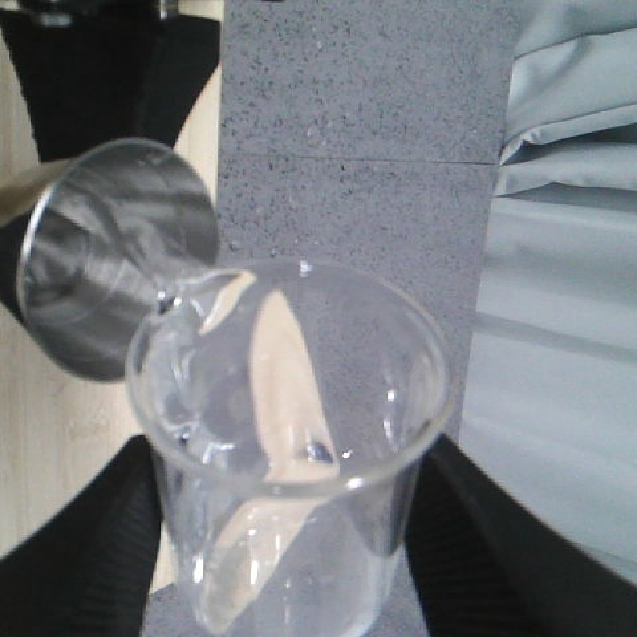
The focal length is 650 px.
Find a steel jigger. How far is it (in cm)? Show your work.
Location: (120, 226)
Opposite edges: (29, 332), (187, 163)
Apparent size = sqrt((187 - 29)^2 + (332 - 163)^2) = 231 px
True size: about 4.3 cm
Distance = focal length * true size / apparent size = 650 * 4.3 / 231 = 12.1 cm
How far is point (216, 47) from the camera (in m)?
0.141
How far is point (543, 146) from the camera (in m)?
0.532
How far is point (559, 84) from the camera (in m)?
0.512
